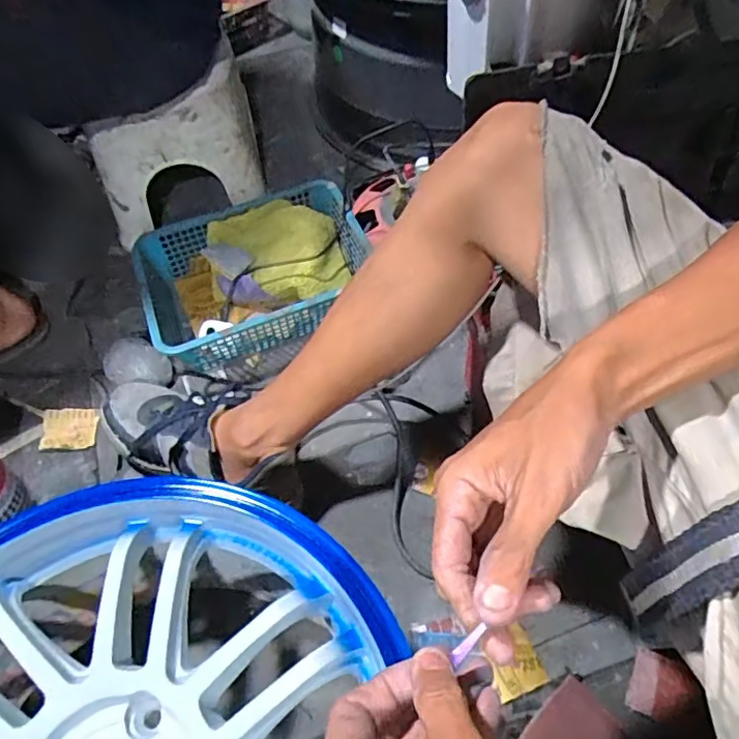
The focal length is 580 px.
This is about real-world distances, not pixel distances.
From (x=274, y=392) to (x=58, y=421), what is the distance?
0.327 m

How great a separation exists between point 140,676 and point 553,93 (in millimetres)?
590

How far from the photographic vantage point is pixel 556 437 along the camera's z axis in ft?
0.960

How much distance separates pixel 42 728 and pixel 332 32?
2.909 ft

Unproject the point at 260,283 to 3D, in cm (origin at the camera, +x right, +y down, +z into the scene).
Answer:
(-14.1, -11.2, 75.1)

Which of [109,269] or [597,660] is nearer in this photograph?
[597,660]

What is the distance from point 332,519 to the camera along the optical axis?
659 mm

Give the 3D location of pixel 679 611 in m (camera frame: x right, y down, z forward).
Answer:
(0.180, 0.140, 0.337)

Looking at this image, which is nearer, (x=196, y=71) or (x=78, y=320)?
(x=196, y=71)

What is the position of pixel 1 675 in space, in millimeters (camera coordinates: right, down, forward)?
(-320, 266, 505)

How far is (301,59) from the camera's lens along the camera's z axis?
1.063 meters

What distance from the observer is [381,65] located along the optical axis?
82.5 centimetres

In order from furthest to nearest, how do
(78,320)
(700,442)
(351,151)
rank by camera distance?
(351,151) → (78,320) → (700,442)

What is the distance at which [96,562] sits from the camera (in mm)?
508

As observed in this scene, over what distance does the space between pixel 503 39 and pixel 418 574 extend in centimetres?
54.2

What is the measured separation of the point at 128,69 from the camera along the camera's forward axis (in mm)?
671

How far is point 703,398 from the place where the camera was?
34.6 cm

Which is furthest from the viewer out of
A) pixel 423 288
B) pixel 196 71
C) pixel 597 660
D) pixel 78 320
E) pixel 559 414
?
pixel 78 320

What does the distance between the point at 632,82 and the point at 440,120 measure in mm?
366

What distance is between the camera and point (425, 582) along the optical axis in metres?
0.618

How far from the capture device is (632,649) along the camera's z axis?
1.875 ft

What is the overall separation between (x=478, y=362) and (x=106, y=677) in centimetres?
41.6

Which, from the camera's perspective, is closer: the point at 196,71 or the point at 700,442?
the point at 700,442
